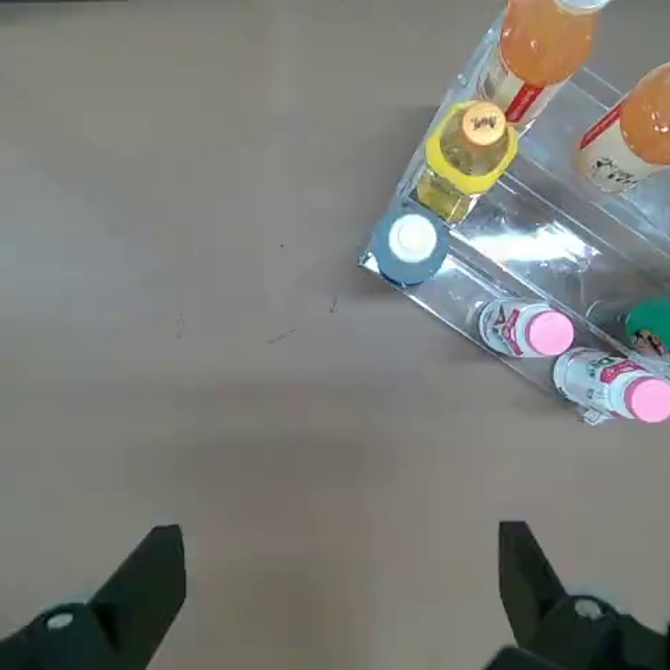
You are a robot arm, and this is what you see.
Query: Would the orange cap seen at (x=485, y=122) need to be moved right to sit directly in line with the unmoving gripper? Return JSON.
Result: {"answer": false}
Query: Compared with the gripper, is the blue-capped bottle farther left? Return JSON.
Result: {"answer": false}
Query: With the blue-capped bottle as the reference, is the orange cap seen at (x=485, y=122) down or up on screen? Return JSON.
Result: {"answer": "up"}
